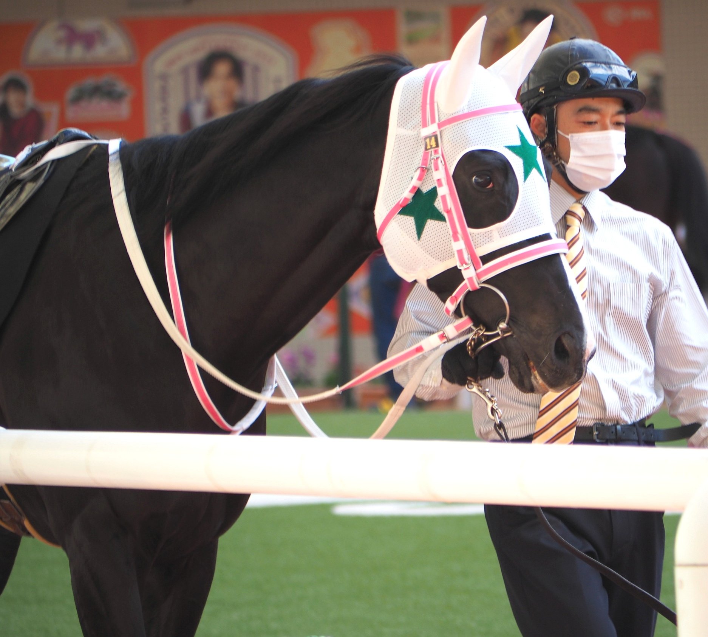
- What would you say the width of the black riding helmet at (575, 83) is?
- 0.20 m
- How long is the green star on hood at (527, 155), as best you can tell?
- 0.09 m
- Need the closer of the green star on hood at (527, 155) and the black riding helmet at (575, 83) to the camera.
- the green star on hood
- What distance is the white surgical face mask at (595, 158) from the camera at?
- 2.46 m
